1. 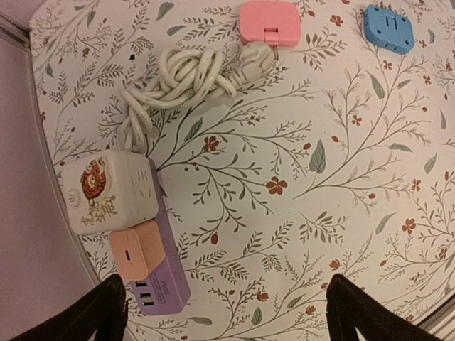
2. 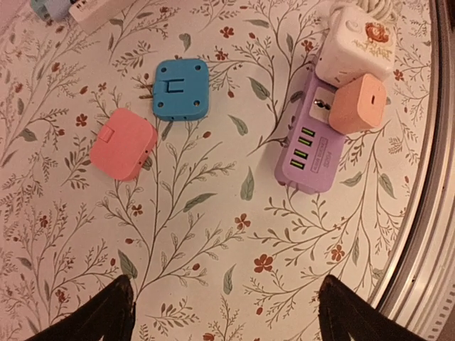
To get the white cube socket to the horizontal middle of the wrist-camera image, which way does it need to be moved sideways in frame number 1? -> right
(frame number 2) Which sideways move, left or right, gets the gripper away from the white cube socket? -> left
